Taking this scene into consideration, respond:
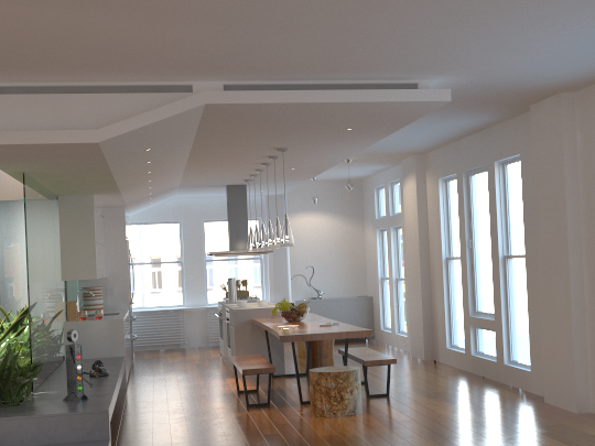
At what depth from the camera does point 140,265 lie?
1673 centimetres

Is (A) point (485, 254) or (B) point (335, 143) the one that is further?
(A) point (485, 254)

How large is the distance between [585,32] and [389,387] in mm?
4795

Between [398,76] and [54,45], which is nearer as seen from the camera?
[54,45]

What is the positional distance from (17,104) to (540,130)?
4.42 metres

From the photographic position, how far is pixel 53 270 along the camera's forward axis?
421 inches

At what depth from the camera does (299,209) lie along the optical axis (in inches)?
650

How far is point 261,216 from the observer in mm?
16958

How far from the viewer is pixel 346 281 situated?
54.3 ft

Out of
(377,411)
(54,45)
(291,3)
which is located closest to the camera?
(291,3)

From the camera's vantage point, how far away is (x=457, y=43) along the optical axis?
239 inches

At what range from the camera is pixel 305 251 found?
16.5 meters

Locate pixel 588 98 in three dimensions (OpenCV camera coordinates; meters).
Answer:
(2.38, -1.02, 7.86)

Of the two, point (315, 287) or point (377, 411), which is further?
point (315, 287)

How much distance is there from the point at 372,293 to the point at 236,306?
4042 millimetres

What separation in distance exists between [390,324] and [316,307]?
136 cm

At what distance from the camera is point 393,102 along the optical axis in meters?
7.20

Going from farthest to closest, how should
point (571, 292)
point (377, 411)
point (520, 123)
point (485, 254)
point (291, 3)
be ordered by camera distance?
1. point (485, 254)
2. point (520, 123)
3. point (377, 411)
4. point (571, 292)
5. point (291, 3)

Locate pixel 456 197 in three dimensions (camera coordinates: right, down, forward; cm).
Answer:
(195, -31, 1186)

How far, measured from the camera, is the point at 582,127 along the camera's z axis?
801 centimetres

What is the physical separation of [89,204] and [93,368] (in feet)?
8.74

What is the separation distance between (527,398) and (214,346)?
27.8 ft

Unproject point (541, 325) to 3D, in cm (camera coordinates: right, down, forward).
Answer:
(221, 93, 871)
